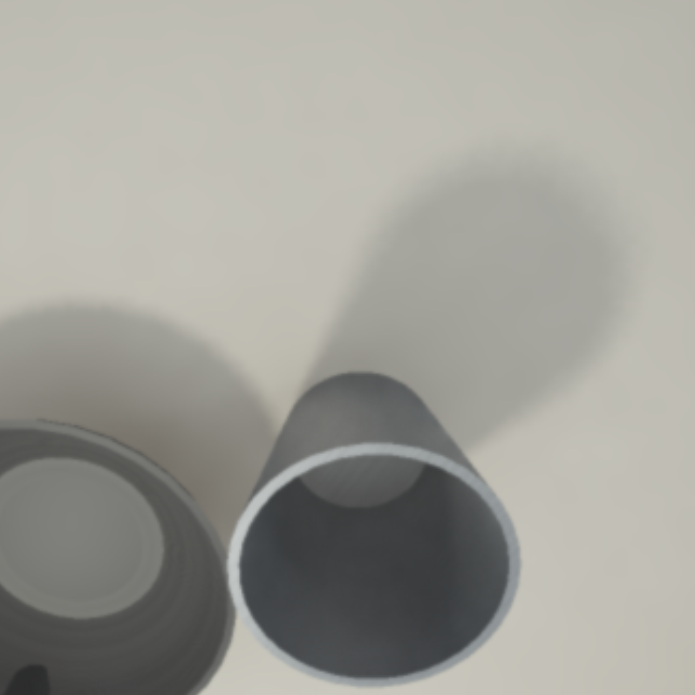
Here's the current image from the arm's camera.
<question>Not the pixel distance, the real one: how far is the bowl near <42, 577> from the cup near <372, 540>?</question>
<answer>13.1 cm</answer>
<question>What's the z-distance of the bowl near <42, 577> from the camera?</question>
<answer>30.2 cm</answer>
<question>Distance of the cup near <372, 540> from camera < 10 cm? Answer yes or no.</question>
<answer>no</answer>
